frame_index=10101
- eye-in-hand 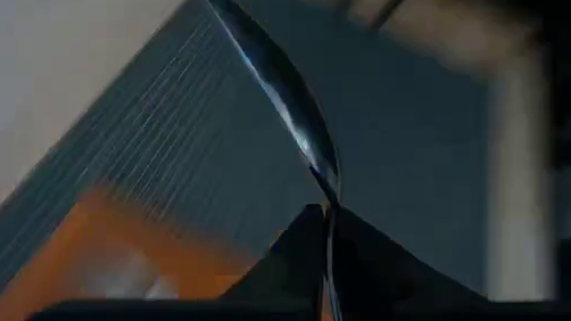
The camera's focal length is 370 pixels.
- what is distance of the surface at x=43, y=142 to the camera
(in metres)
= 0.278
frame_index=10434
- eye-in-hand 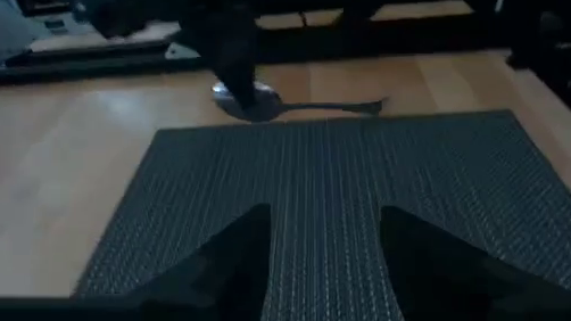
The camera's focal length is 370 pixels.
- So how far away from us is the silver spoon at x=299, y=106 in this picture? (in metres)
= 0.403
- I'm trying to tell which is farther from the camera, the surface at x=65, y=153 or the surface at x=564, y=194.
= surface at x=65, y=153
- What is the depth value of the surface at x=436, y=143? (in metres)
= 0.332
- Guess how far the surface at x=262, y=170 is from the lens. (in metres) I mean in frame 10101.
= 0.316
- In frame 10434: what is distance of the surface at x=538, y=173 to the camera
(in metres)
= 0.290
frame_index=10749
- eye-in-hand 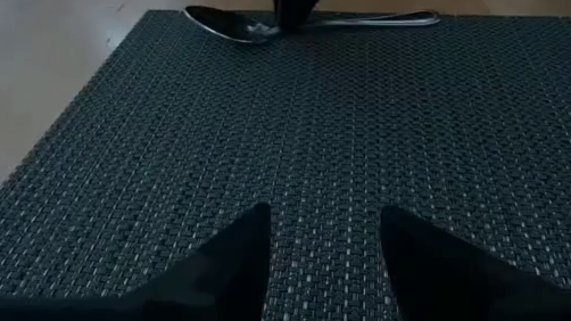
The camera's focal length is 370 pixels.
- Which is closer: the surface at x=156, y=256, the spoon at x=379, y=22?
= surface at x=156, y=256
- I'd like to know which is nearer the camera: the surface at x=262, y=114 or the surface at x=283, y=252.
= surface at x=283, y=252
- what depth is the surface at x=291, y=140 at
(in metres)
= 0.197
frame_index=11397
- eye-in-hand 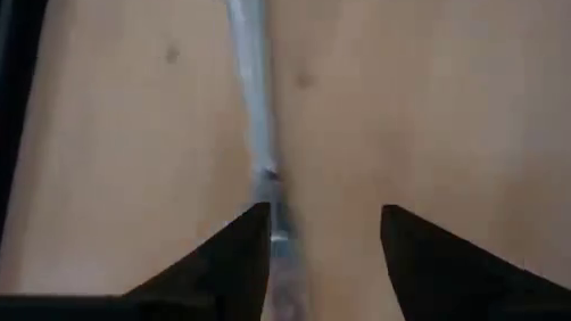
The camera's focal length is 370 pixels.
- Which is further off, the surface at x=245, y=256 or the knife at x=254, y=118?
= knife at x=254, y=118
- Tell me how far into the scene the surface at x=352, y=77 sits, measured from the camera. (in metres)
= 0.160
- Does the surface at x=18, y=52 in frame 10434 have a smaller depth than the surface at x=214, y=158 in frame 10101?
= No.
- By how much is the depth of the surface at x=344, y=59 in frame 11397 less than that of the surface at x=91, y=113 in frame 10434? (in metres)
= 0.280
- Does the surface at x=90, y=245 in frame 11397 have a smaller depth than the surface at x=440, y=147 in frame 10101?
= Yes.
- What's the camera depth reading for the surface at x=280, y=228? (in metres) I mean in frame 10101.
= 0.295
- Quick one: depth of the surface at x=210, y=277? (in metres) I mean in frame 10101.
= 0.263
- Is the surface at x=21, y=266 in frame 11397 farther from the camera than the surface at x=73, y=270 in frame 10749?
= Yes.
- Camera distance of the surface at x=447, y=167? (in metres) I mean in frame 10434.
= 0.307
